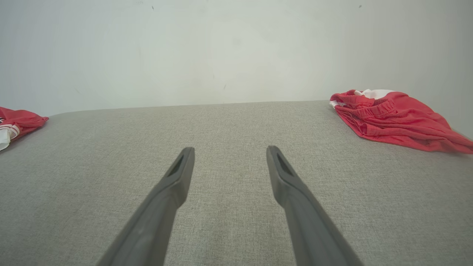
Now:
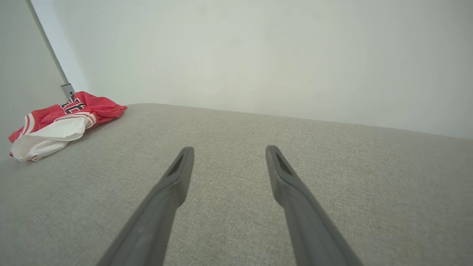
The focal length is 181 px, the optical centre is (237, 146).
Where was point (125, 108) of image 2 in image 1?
[47, 119]
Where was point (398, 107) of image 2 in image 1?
[276, 89]
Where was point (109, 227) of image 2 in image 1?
[54, 192]
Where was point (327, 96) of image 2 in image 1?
[229, 87]
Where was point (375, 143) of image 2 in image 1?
[246, 111]
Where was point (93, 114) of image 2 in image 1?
[15, 125]
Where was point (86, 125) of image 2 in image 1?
[10, 136]
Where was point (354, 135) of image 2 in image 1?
[235, 109]
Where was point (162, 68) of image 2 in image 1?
[80, 77]
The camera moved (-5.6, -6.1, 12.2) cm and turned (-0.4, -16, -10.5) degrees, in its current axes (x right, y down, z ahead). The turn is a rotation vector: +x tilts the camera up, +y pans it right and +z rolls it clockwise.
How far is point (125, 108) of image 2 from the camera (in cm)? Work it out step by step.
Same point in image 1: (47, 119)
Lens distortion: too large to triangulate
Estimated depth ~ 49.8 cm
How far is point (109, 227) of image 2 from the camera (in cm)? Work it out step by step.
Same point in image 1: (54, 192)
Lens distortion: too large to triangulate
Estimated depth ~ 17.8 cm
